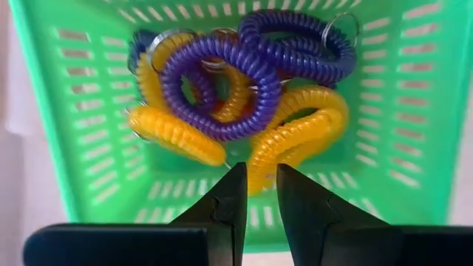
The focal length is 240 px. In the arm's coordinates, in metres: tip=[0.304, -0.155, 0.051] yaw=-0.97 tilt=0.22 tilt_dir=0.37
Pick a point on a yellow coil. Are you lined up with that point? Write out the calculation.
Yellow coil: pixel (155, 124)
Spot straight below the gripper: (259, 174)
Gap right in the picture ≈ -0.044 m
Gap up in the picture ≈ 0.025 m
Picture right, in the arm's axes = (cos(yaw), sin(yaw)) = (cos(-0.97), sin(-0.97)) = (0.565, -0.825)
Picture up, in the arm's axes = (-sin(yaw), cos(yaw)) = (0.825, 0.565)
Move = gap right × picture right + gap up × picture up = -0.044 × (0.565, -0.825) + 0.025 × (0.825, 0.565) = (-0.004, 0.050) m
Target = tip + move = (0.304, -0.155) + (-0.004, 0.050) = (0.300, -0.105) m
Distance to move = √((-0.004)² + 0.050²) = 0.050 m
Lined up (within 0.02 m)? 0.050 ≥ 0.02, so no
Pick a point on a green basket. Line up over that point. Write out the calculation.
Green basket: pixel (130, 183)
Spot straight below the gripper: (259, 174)
Gap right in the picture ≈ -0.067 m
Gap up in the picture ≈ -0.009 m
Picture right, in the arm's axes = (cos(yaw), sin(yaw)) = (cos(-0.97), sin(-0.97)) = (0.565, -0.825)
Picture up, in the arm's axes = (-sin(yaw), cos(yaw)) = (0.825, 0.565)
Move = gap right × picture right + gap up × picture up = -0.067 × (0.565, -0.825) + (-0.009) × (0.825, 0.565) = (-0.045, 0.050) m
Target = tip + move = (0.304, -0.155) + (-0.045, 0.050) = (0.259, -0.105) m
Distance to move = √((-0.045)² + 0.050²) = 0.067 m
Lined up before the move (within 0.02 m)? 0.067 ≥ 0.02, so no
